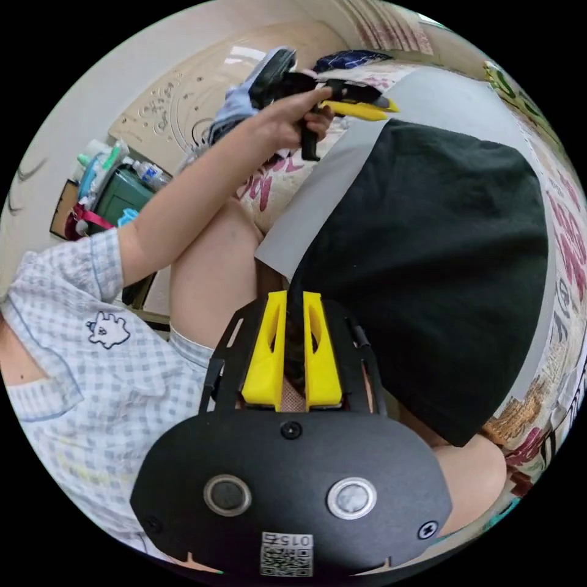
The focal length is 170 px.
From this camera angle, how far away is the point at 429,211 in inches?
5.21

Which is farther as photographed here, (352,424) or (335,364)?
(335,364)

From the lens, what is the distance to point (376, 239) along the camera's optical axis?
16.2 cm

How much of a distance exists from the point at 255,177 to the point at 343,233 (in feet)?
1.312

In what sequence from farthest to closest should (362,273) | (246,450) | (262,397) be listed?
(362,273)
(262,397)
(246,450)

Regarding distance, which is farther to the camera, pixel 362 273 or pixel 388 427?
pixel 362 273

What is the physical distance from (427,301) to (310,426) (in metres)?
0.159

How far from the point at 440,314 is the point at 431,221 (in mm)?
94

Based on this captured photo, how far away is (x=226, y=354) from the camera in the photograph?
76 mm

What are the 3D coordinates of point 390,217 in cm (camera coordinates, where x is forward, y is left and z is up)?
(15.5, -10.6, 8.5)

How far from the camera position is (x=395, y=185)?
156 mm

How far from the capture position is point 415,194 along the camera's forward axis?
0.142m

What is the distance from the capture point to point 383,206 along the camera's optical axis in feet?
0.529

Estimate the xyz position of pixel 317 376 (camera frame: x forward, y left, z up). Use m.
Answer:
(0.066, -0.011, -0.032)

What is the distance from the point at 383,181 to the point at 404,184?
0.086 ft

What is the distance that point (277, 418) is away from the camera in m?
0.047

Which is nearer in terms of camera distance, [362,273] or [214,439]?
[214,439]

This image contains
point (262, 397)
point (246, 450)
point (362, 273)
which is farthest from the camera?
point (362, 273)

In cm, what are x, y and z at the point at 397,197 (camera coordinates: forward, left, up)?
(15.4, -12.0, 11.4)

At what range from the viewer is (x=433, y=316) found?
0.433ft

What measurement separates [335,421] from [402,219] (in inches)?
7.44

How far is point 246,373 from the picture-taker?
6.8 centimetres

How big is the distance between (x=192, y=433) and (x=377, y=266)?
0.187 meters
